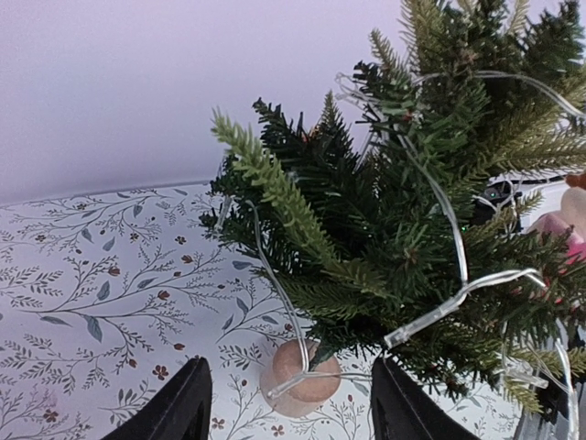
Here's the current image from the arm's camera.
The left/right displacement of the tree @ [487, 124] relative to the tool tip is 9.5 centimetres to the right.
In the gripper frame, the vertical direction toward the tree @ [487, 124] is up.
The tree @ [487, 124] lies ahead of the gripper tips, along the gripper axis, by 7.1 centimetres.
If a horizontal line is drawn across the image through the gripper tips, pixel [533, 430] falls below it.
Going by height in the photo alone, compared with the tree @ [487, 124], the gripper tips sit lower.
